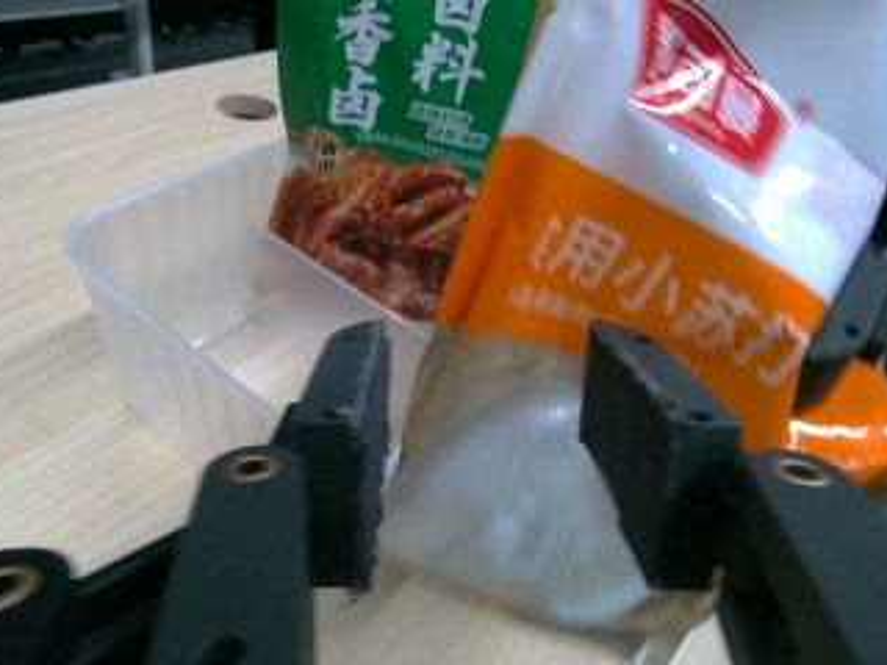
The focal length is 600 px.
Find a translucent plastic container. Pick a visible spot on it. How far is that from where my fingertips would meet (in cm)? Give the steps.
Where the fingertips would meet: pixel (486, 372), depth ≈ 11.4 cm
Translucent plastic container: pixel (220, 311), depth ≈ 31.2 cm
Ahead = object depth − fingertip depth = 31.2 − 11.4 = 19.8 cm
Right of the fingertips ≈ -12.1 cm
Down from the fingertips ≈ -1.9 cm
Straight-line distance = √(ahead² + right² + down²) = √(19.8² + (-12.1)² + (-1.9)²) = 23.3 cm
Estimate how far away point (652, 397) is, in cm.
7.9
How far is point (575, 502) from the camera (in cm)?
13.7
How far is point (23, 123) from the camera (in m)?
0.415
